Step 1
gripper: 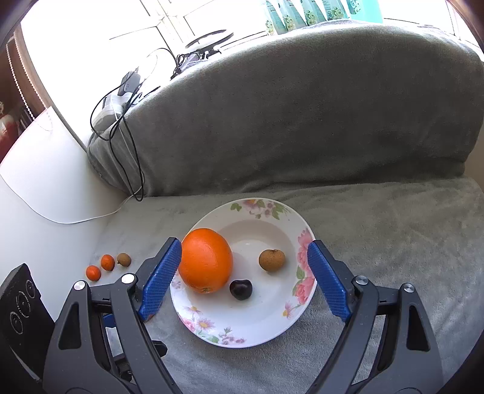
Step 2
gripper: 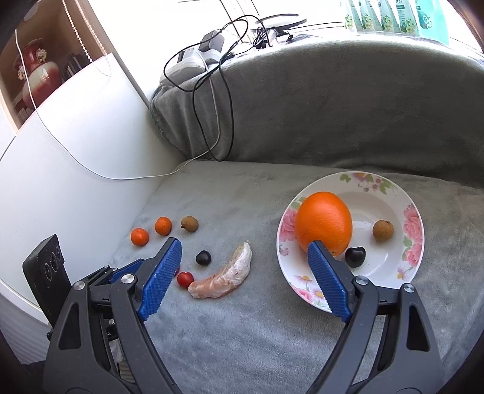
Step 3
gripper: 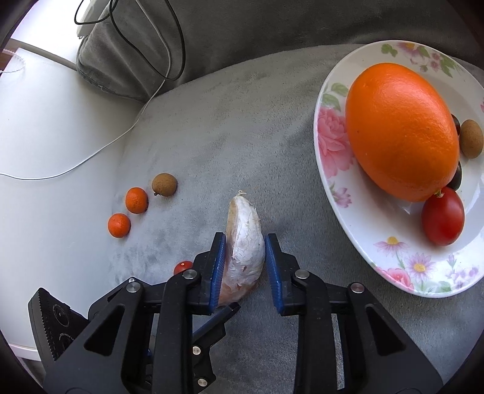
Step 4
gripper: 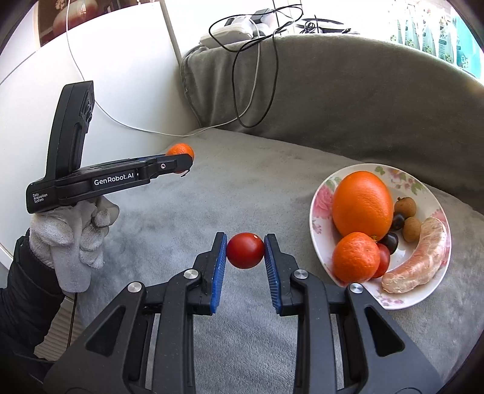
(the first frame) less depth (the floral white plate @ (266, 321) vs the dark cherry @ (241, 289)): the floral white plate
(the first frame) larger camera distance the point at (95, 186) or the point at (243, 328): the point at (95, 186)
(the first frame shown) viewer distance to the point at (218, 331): 0.151 m
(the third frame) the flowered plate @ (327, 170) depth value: 0.095 m
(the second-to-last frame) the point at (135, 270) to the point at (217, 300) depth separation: 0.153 m
